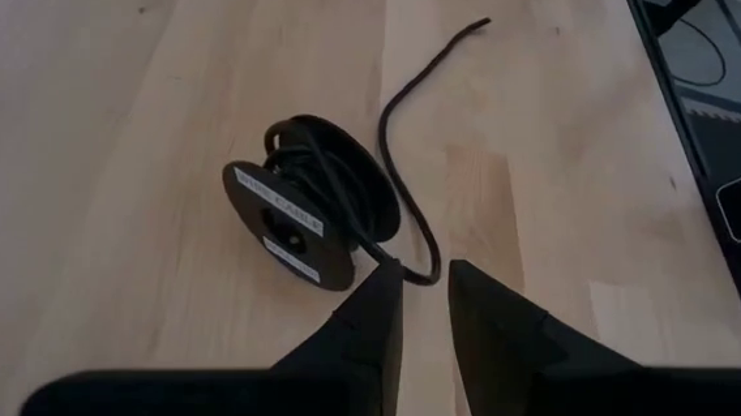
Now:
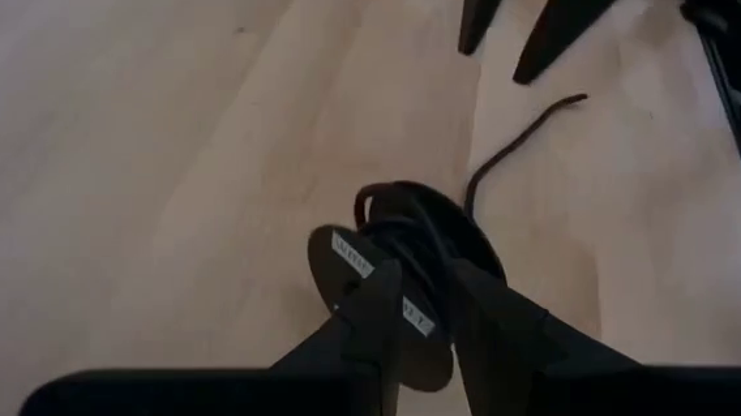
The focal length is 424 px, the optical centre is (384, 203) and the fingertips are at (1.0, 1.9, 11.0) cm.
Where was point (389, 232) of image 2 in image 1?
[289, 161]
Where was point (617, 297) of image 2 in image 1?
[531, 200]
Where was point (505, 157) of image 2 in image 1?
[416, 86]
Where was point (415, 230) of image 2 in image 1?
[310, 156]
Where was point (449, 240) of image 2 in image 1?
[343, 163]
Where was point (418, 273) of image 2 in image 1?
[311, 188]
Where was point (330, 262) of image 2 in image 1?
[242, 193]
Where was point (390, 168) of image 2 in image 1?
[306, 106]
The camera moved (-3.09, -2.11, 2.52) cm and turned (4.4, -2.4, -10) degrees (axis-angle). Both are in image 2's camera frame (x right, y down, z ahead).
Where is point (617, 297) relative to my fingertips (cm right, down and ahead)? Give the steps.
Same point in image 1: (531, 200)
Lens distortion: small
Corrected for the turn = (531, 200) rotated by (-4.4, 2.4, 10) degrees = (547, 260)
Shift in x = 547 - 617 = -70 px
Pixels from centre = 547 - 384 = 163 px
Depth = (focal length * move right - pixels from centre * move ahead) / shift = (424 * (-3.09) - 163 * 2.52) / (-70) = (-1310.16 - 410.76) / (-70) = -1720.92 / (-70) = 24.6 cm
Right of the camera ~ 13.7 cm
Down from the camera ~ 5.6 cm
From the fingertips = (right, down, depth) - fingertips = (13.7, 5.6, 24.6) - (1.0, 1.9, 11.0) = (12.7, 3.7, 13.6) cm
Would closing now pinch that exact spot? no
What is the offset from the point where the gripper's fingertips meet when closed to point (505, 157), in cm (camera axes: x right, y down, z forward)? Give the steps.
Same point in image 1: (416, 86)
Lens distortion: small
Corrected for the turn = (416, 86) rotated by (-4.4, 2.4, 10) degrees = (450, 128)
Shift in x = 450 - 505 = -55 px
Pixels from centre = 450 - 384 = 66 px
Depth = (focal length * move right - pixels from centre * move ahead) / shift = (424 * (-3.09) - 66 * 2.52) / (-55) = (-1310.16 - 166.32) / (-55) = -1476.48 / (-55) = 26.8 cm
Right of the camera = (x - centre x) * depth / focal length = (505 - 384) * 26.8 / 424 = 7.6 cm
Down from the camera = (y - centre y) * depth / focal length = (157 - 203) * 26.8 / 424 = -2.9 cm
From the fingertips = (right, down, depth) - fingertips = (7.6, -2.9, 26.8) - (1.0, 1.9, 11.0) = (6.6, -4.8, 15.8) cm
Would closing now pinch that exact spot? no
